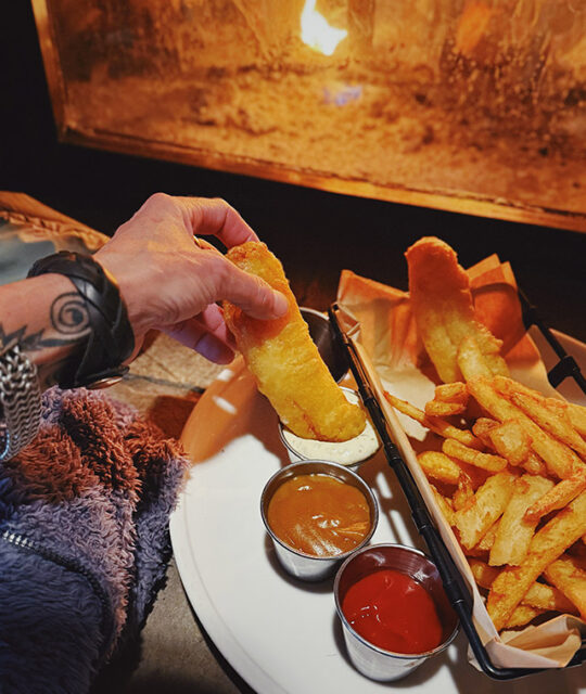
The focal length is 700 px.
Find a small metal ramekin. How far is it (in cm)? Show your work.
Pixel: (418, 573)
Opposite edges: (392, 544), (392, 680)
Size in pixels = 680 − 544 = 136 px
Physical size ≈ 6.7 cm
Distance = focal length × physical size / size in pixels = 700 × 6.7 / 136 = 34.5 cm
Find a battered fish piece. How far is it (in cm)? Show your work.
Pixel: (289, 358)
Opposite edges: (232, 249), (332, 440)
Size in pixels = √((332 − 232)² + (440 − 249)²) = 216 px
Physical size ≈ 12.9 cm
Distance = focal length × physical size / size in pixels = 700 × 12.9 / 216 = 41.8 cm
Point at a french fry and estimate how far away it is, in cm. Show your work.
Pixel: (534, 432)
Opposite edges: (470, 380), (573, 470)
Size in pixels = √((573 − 470)² + (470 − 380)²) = 137 px
Physical size ≈ 7.3 cm
Distance = focal length × physical size / size in pixels = 700 × 7.3 / 137 = 37.3 cm
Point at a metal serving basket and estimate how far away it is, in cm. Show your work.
Pixel: (419, 503)
Opposite edges: (334, 305), (491, 676)
Size in pixels = √((491 − 334)² + (676 − 305)²) = 403 px
Physical size ≈ 20.5 cm
Distance = focal length × physical size / size in pixels = 700 × 20.5 / 403 = 35.6 cm
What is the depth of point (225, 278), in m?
0.360
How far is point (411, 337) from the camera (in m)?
0.510
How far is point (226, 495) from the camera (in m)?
0.418
